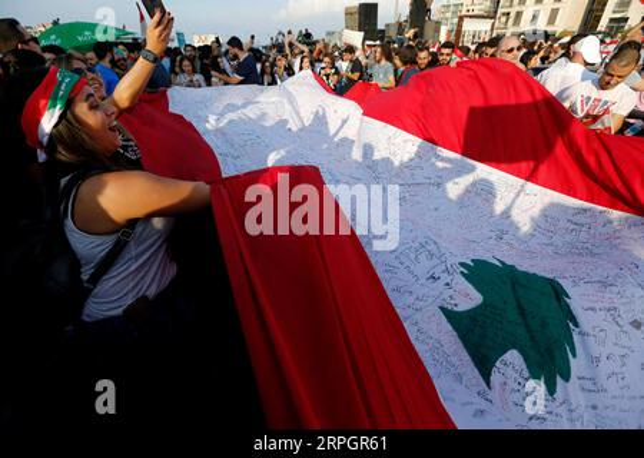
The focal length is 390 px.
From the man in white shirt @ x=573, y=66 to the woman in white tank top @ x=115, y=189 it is 10.1 ft.
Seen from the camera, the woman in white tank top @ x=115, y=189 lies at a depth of 3.2 ft.
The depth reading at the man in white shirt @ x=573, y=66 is 9.1 ft.
